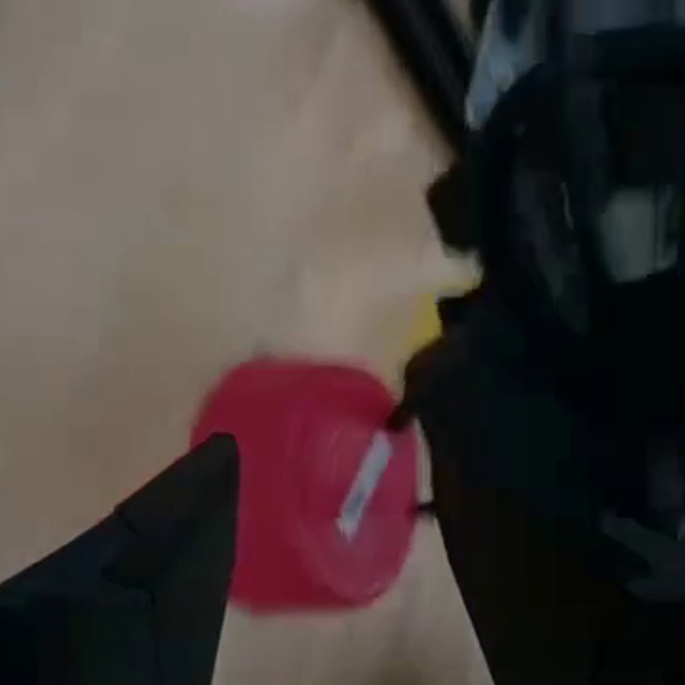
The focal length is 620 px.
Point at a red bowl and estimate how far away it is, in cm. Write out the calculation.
Pixel: (301, 484)
Edge pixels: (304, 360), (304, 611)
Size in the image = 611 - 360 = 251 px
Actual size ≈ 10.3 cm
Depth = focal length · actual size / size in the image = 620 · 10.3 / 251 = 25.4 cm
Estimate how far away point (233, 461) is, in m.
0.093
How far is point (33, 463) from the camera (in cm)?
19.5
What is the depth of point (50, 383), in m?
0.203
